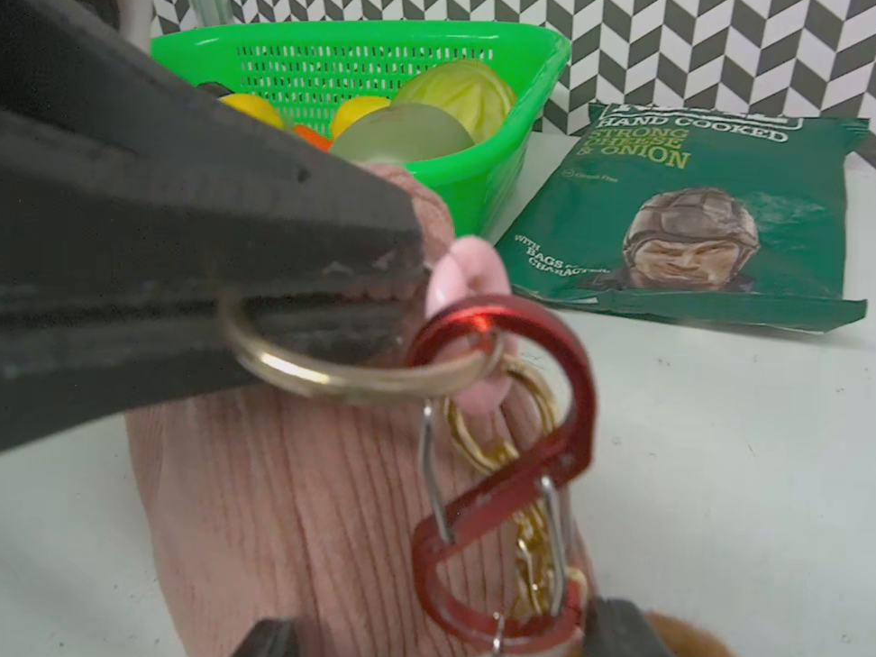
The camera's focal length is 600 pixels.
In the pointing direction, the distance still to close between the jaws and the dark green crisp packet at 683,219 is 25.4 cm.
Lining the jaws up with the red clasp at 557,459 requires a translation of 1.8 cm to the right and 3.0 cm up.
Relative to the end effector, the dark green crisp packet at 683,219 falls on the right.
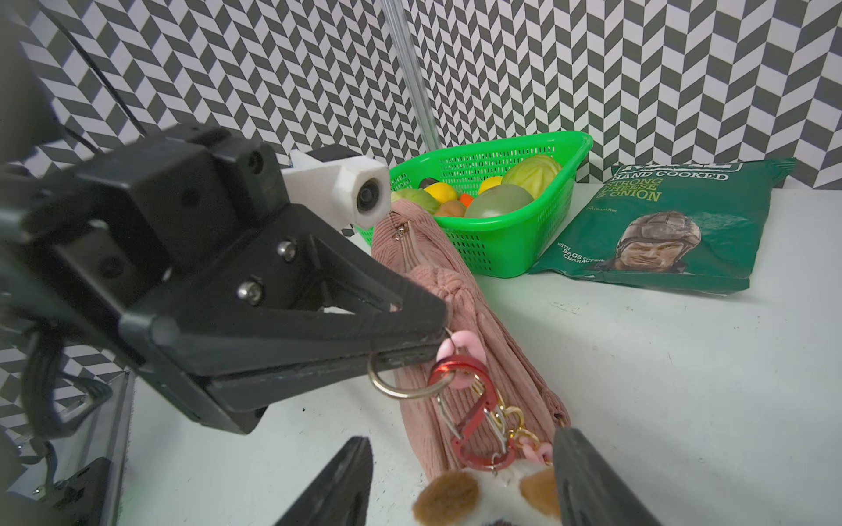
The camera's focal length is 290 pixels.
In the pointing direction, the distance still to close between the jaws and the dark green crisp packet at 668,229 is 22.1 cm.
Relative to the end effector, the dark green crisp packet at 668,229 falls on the right.
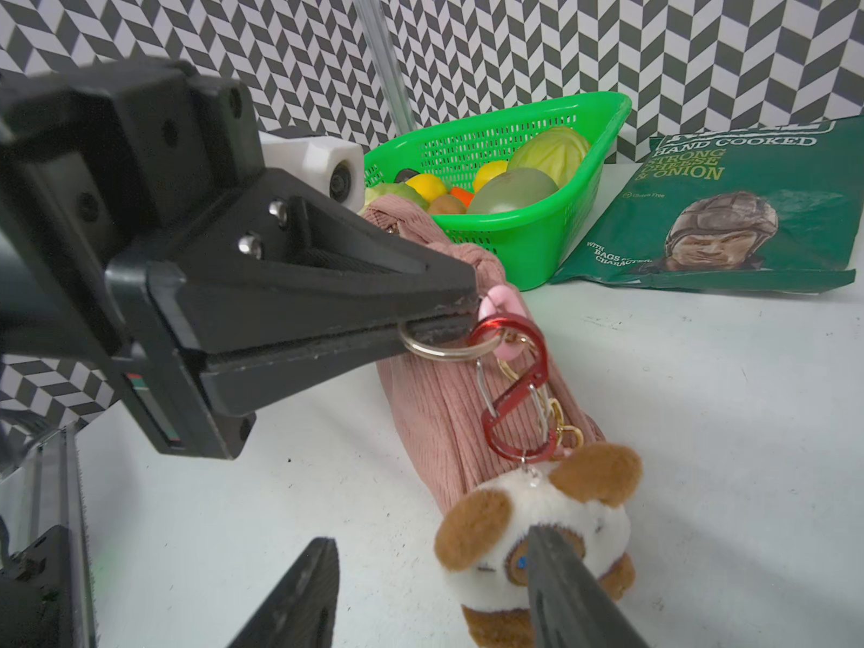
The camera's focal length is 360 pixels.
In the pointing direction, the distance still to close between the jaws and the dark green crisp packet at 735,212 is 23.4 cm.
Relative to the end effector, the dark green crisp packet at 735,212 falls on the right.
